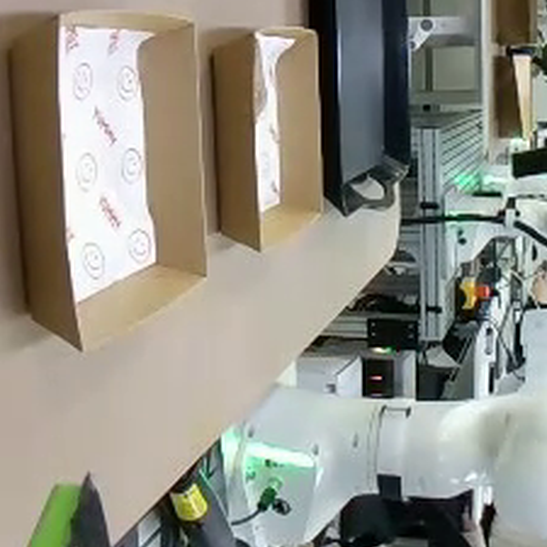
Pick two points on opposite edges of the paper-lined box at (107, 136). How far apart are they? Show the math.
True span: about 15.8 cm
Edge pixels: (102, 14), (117, 337)
Span in pixels = sqrt((117 - 102)^2 + (337 - 14)^2) = 323 px
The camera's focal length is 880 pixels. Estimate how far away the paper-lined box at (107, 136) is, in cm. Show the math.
Distance = focal length * true span / span in pixels = 880 * 15.8 / 323 = 43.0 cm
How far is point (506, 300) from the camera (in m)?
3.00
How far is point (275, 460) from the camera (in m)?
0.95
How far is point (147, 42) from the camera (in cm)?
45.9
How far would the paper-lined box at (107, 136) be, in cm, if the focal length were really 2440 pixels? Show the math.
Distance = focal length * true span / span in pixels = 2440 * 15.8 / 323 = 119.4 cm
